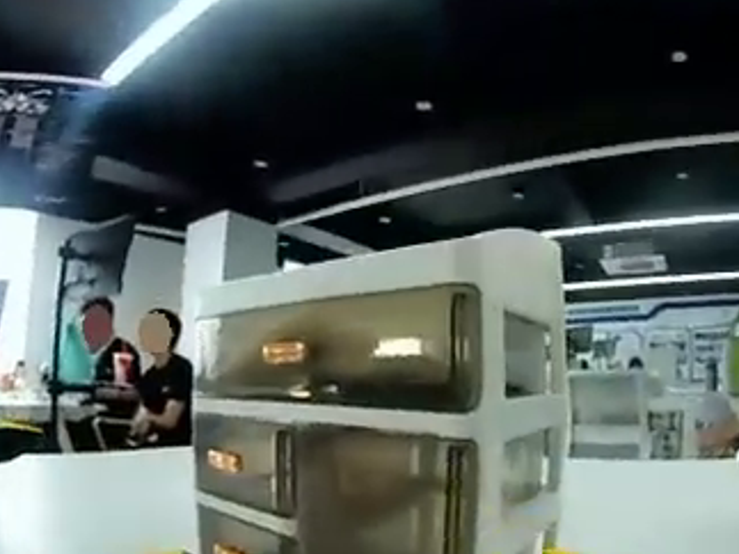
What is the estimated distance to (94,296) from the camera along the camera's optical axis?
5.895 ft

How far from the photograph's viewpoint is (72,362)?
1.73 meters

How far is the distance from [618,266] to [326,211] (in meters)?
3.13

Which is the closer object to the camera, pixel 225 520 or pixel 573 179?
pixel 225 520

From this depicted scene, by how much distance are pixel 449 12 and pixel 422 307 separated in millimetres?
2514

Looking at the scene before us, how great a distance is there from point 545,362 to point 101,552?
39.9 cm

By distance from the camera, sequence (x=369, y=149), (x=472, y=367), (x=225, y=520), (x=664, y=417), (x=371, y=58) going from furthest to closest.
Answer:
(x=369, y=149)
(x=371, y=58)
(x=664, y=417)
(x=225, y=520)
(x=472, y=367)

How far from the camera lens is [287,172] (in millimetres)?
3929

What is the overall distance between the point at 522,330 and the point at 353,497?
0.440 feet

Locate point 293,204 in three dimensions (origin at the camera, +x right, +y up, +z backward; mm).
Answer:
(-709, 689, -4513)

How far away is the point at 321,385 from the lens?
0.26 metres

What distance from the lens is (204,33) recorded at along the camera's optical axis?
2.40 m

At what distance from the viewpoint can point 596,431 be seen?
2.19m

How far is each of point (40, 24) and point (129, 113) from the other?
3.562ft

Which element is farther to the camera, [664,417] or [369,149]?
[369,149]

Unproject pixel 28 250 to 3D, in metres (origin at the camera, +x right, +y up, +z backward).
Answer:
(-2.995, 0.327, -3.501)

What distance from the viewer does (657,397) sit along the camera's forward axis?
80.49 inches

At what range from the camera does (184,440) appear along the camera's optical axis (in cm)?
213.5

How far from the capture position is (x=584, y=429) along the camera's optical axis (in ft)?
7.28

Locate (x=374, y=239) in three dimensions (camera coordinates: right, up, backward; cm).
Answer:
(5.0, 41.0, -524.2)

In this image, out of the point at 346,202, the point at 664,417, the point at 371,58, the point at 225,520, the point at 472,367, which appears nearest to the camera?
the point at 472,367

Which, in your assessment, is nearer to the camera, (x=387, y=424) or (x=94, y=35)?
(x=387, y=424)

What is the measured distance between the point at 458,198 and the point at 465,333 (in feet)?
13.92
